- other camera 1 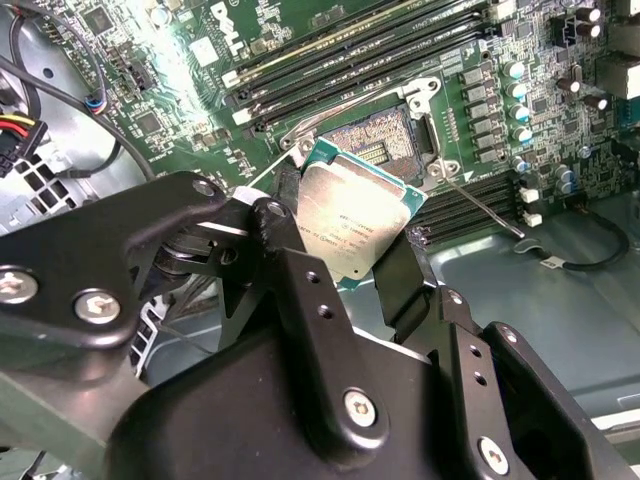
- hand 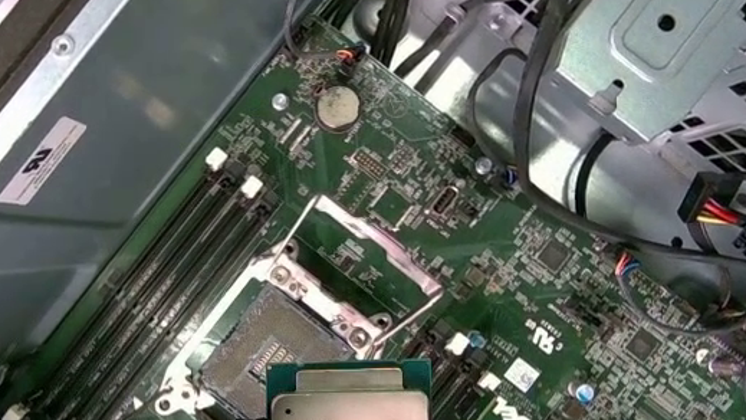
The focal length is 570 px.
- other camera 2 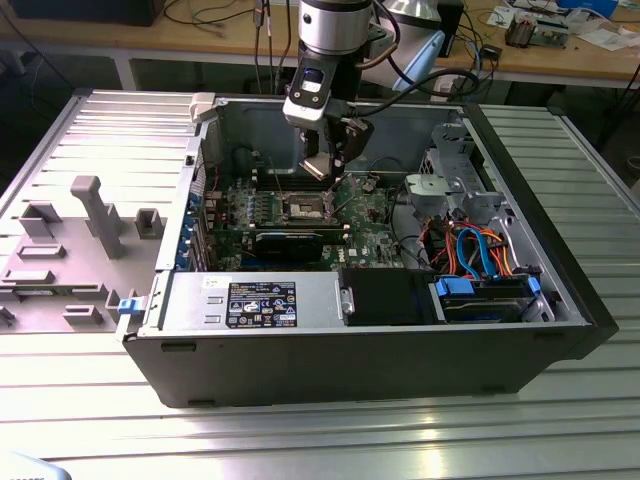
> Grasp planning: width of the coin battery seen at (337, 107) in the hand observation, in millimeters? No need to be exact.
19 millimetres
